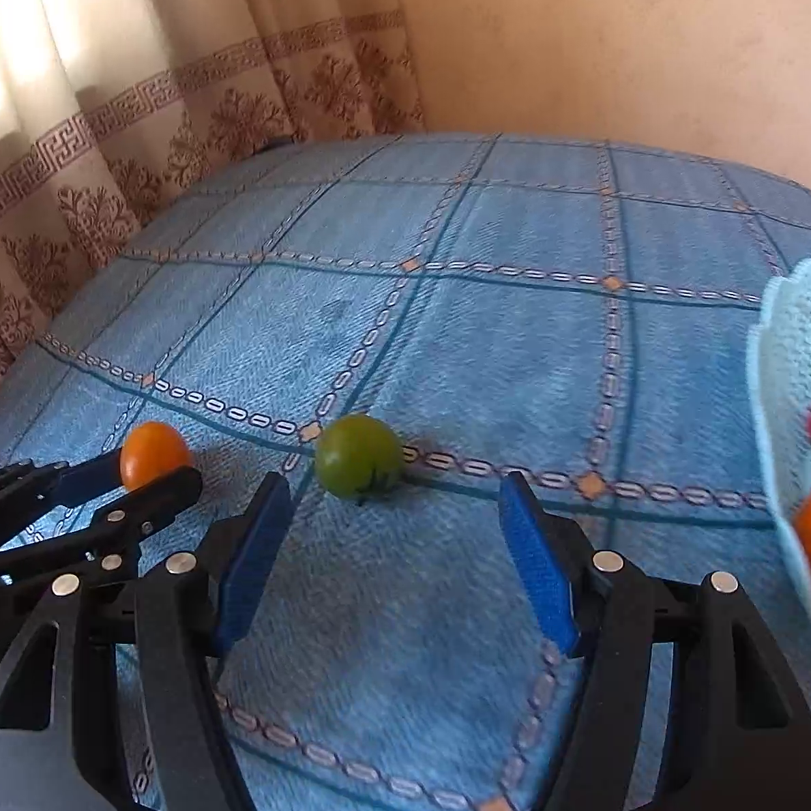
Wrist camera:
Is a gripper opening of 80 mm too small to fit around the green fruit located at 359,452?
Answer: no
In the wrist camera image, does the green fruit located at 359,452 need to be moved right or left to be at the tomato located at 154,449?
Answer: left
